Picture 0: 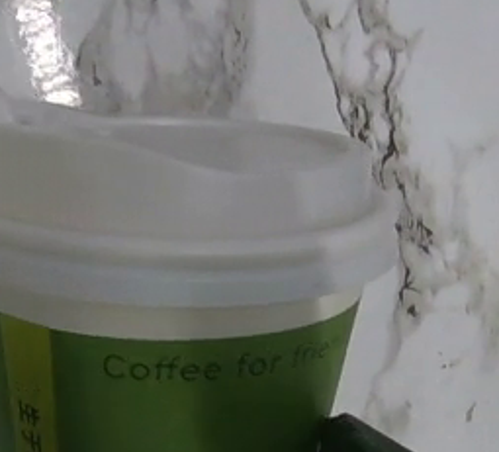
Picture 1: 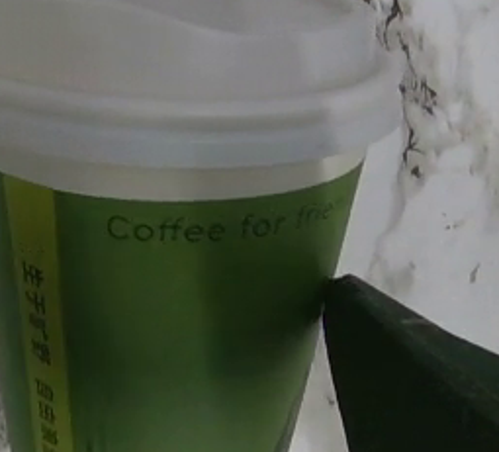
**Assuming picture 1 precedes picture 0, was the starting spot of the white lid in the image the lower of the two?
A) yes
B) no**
B

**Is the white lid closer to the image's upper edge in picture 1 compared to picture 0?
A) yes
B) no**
A

